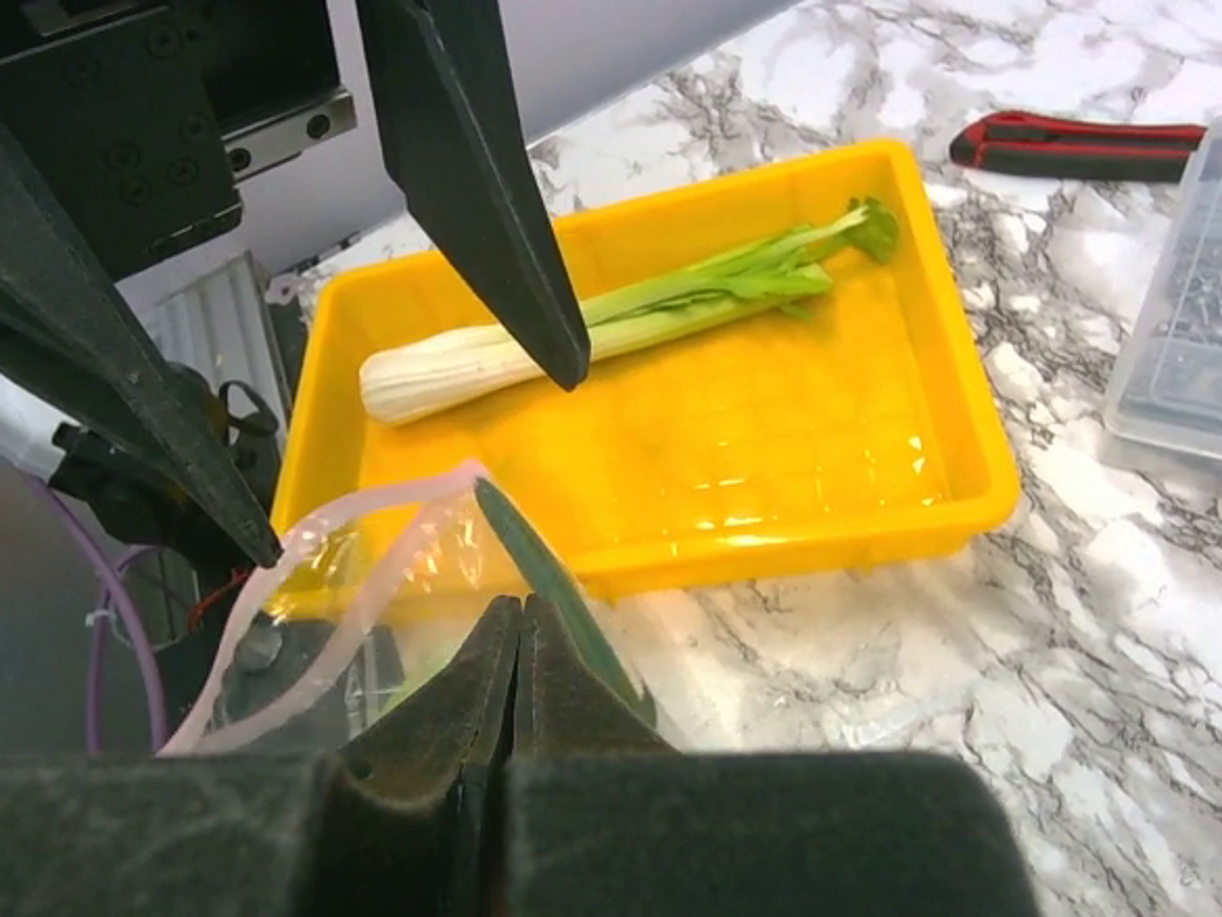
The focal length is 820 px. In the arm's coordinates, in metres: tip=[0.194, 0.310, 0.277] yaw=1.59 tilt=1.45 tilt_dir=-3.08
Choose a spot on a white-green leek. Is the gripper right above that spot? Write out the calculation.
White-green leek: pixel (443, 370)
Spot straight below the gripper: (717, 856)
Offset right in the image: about -0.131 m
Offset up in the image: about 0.275 m
Image right, in the arm's axes = (cos(yaw), sin(yaw)) = (cos(1.59), sin(1.59)) = (-0.019, 1.000)
Image up, in the arm's axes = (-sin(yaw), cos(yaw)) = (-1.000, -0.019)
Move = offset right * image right + offset up * image up = -0.131 * (-0.019, 1.000) + 0.275 * (-1.000, -0.019) = (-0.273, -0.136) m
Target = tip + move = (0.194, 0.310) + (-0.273, -0.136) = (-0.079, 0.174) m
Distance to move = sqrt((-0.273)^2 + (-0.136)^2) = 0.305 m
Lined up (within 0.02 m)? 0.305 >= 0.02, so no
